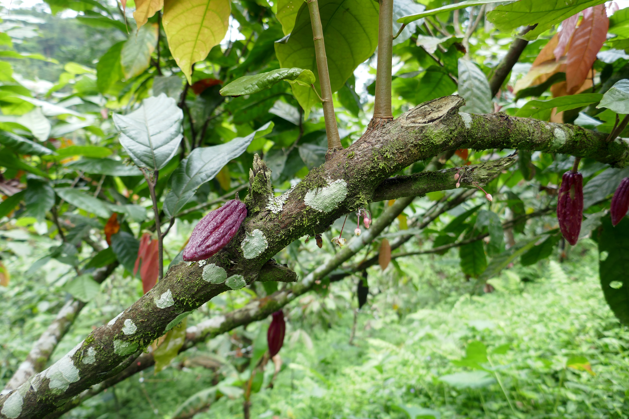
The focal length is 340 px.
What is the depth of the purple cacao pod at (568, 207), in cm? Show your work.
Edge pixels: (577, 172), (570, 244)
Physical span ≈ 14.3 cm
Span in the image = √((577 - 570)² + (244 - 172)²) = 72 px
Distance from the camera = focal length · physical span / span in the image = 340 · 14.3 / 72 = 67.5 cm
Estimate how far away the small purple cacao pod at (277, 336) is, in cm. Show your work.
Edge pixels: (276, 311), (276, 354)
Physical span ≈ 15.1 cm
Span in the image = 354 - 311 = 43 px
Distance from the camera = focal length · physical span / span in the image = 340 · 15.1 / 43 = 119.4 cm
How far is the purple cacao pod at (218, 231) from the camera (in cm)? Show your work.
Edge pixels: (243, 202), (184, 260)
Physical span ≈ 9.1 cm
Span in the image = √((243 - 184)² + (260 - 202)²) = 83 px
Distance from the camera = focal length · physical span / span in the image = 340 · 9.1 / 83 = 37.3 cm
